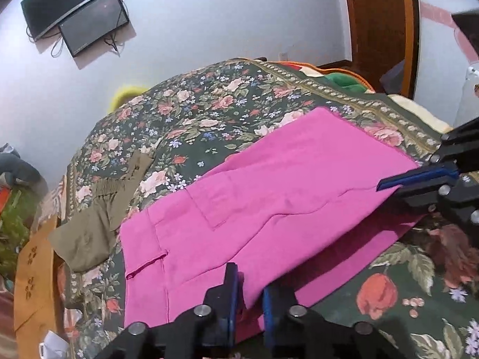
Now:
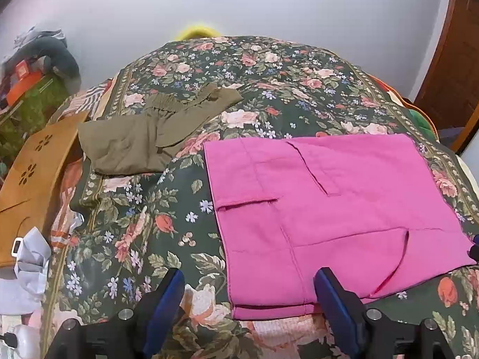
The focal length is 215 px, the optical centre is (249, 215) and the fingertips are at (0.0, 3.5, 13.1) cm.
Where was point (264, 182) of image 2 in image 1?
[160, 240]
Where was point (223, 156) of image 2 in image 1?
[132, 231]
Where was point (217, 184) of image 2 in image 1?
[127, 258]
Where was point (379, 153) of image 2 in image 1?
[291, 143]
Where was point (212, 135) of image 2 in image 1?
[134, 211]
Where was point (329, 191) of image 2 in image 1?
[214, 222]
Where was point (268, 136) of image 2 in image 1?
[179, 187]
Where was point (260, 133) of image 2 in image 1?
[172, 188]
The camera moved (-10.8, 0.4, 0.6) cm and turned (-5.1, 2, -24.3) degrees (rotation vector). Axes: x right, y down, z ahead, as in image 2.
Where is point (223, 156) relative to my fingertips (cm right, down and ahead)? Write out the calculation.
In image 1: (132, 231)
Lens distortion: too large to triangulate
Depth by eye ≈ 20.8 cm
Right of the camera ≈ -2.7 cm
Down from the camera ≈ -5.9 cm
From the fingertips = (right, down, depth) − fingertips = (-2.7, -5.9, 20.8) − (0.0, 3.5, 13.1) = (-2.7, -9.4, 7.7) cm
Would the fingertips close on that exact spot? no
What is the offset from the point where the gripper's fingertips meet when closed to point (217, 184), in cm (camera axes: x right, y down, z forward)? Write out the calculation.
In image 1: (127, 258)
Lens distortion: too large to triangulate
Depth by eye ≈ 18.3 cm
Right of the camera = (x − centre x) × depth / focal length = (217 − 249) × 18.3 / 215 = -2.7 cm
Down from the camera = (y − centre y) × depth / focal length = (184 − 215) × 18.3 / 215 = -2.6 cm
From the fingertips = (right, down, depth) − fingertips = (-2.7, -2.6, 18.3) − (0.0, 3.5, 13.1) = (-2.7, -6.1, 5.2) cm
Would the fingertips close on that exact spot? no
